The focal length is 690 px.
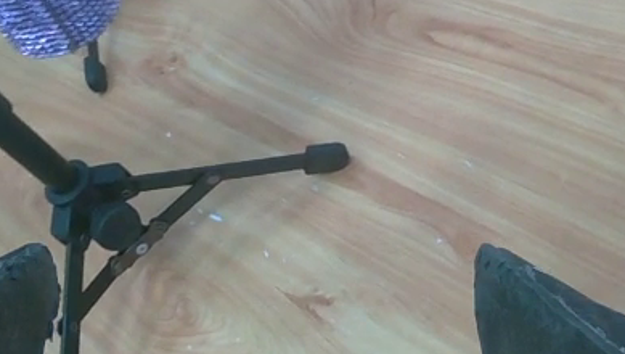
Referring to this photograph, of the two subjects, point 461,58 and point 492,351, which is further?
point 461,58

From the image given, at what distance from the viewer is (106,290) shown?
0.325 meters

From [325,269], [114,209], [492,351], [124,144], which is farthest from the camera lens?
[124,144]

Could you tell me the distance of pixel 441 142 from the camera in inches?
13.11

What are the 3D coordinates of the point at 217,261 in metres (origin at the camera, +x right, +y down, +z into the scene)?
(-0.047, 0.042, 0.340)

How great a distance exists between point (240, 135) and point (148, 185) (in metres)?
0.083

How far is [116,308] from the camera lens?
345 millimetres

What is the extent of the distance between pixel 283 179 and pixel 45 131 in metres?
0.178

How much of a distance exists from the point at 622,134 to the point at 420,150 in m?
0.089

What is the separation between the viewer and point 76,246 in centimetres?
28.9

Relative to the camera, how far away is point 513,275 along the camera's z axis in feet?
0.401

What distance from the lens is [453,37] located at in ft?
1.197

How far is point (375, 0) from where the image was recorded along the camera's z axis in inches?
15.62

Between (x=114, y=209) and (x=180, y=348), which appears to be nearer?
(x=114, y=209)

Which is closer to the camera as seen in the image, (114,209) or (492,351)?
(492,351)

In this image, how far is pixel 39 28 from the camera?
180mm

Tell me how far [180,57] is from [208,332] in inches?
7.31

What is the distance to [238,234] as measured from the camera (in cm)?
34.4

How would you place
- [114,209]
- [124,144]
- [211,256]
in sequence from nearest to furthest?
[114,209] → [211,256] → [124,144]

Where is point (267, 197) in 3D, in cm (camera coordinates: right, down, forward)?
(-2.3, 1.0, 35.0)

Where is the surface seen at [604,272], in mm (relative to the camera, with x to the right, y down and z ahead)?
(115, 38, 277)

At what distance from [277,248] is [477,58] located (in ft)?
0.456

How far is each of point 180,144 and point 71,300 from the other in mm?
123
